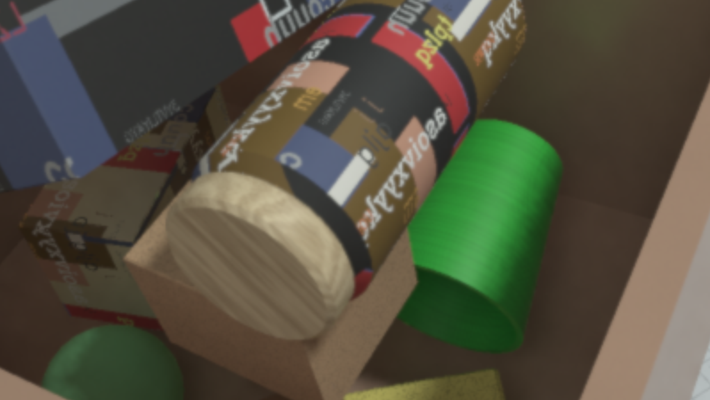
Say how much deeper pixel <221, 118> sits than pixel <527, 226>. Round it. 0.08 m.
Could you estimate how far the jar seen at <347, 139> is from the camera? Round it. 0.28 m.
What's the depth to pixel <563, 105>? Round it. 0.48 m.
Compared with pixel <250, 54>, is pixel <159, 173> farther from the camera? Yes.
